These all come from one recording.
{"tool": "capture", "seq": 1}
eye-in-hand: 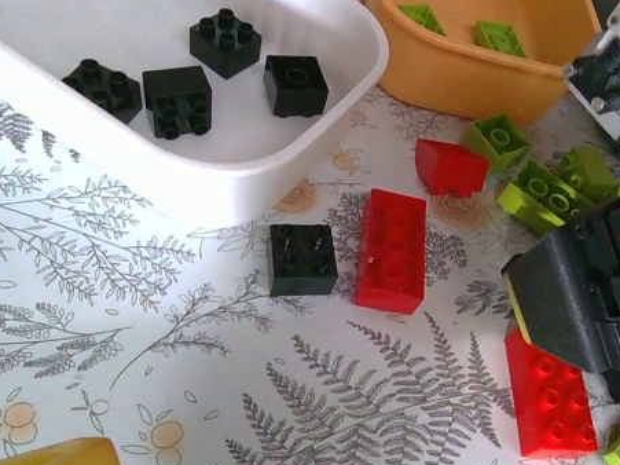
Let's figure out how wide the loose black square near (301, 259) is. A grasp on the loose black square near (301, 259) requires a jaw opening of about 3.2cm.
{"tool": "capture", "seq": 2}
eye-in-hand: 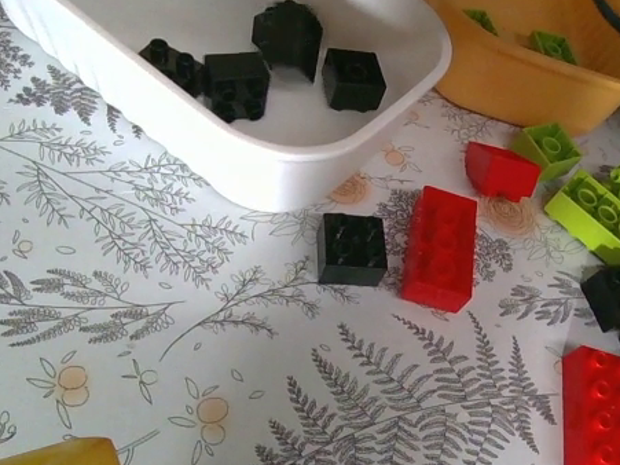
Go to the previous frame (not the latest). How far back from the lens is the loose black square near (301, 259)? The picture puts the loose black square near (301, 259) at a depth of 26.2cm.
